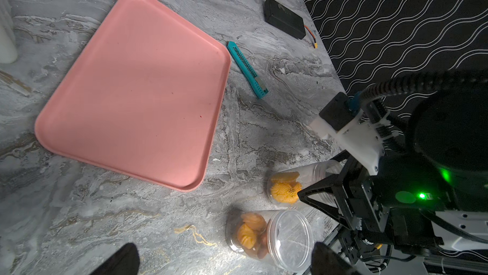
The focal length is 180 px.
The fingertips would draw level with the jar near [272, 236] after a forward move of 83 mm.
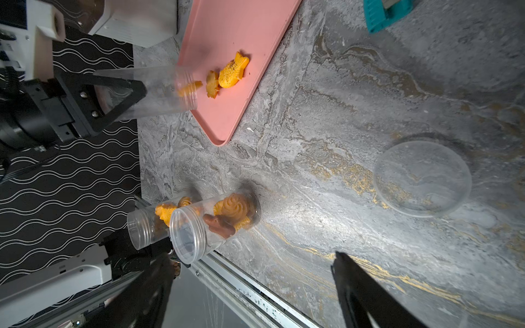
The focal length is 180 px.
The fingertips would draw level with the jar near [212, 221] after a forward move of 118 mm.
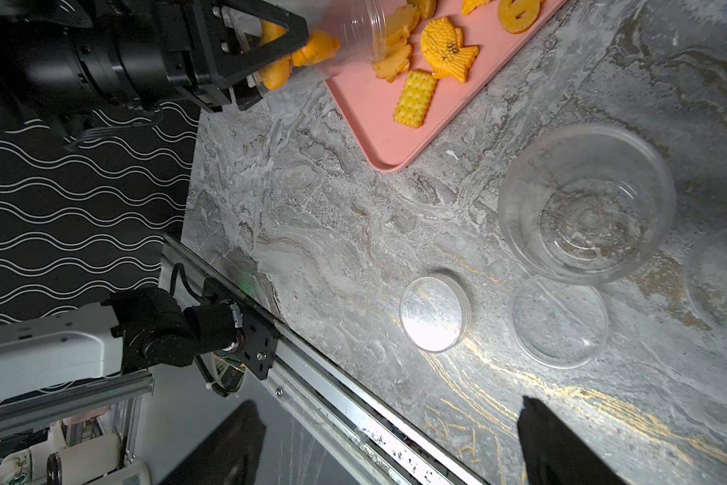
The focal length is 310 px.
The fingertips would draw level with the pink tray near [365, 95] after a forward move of 311 mm.
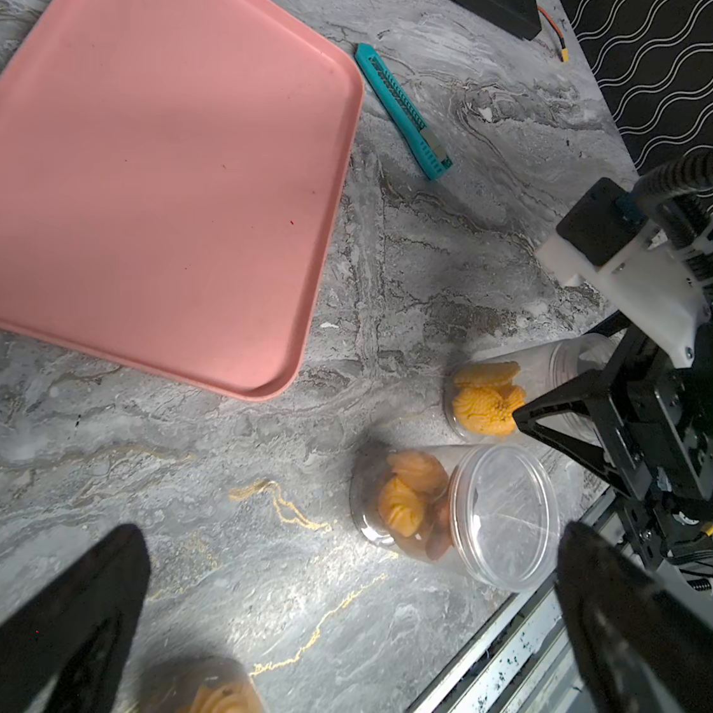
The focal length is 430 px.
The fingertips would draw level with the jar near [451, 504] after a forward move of 87 mm.
